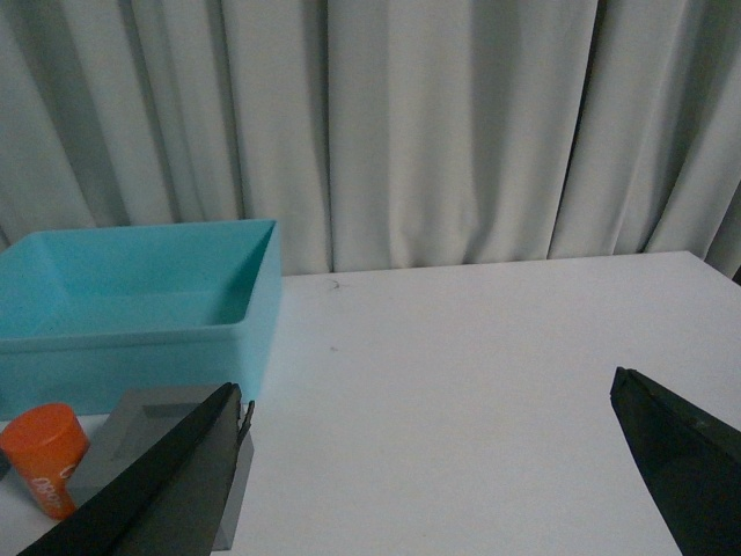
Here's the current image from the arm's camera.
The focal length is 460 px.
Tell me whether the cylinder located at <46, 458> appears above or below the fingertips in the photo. below
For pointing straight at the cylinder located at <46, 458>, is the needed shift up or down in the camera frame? down
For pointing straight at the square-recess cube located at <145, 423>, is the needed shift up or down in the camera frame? down
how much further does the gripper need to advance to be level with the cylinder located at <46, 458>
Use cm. ~13.9 centimeters
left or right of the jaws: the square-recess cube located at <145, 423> left
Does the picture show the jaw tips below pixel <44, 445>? no
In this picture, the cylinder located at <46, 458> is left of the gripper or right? left
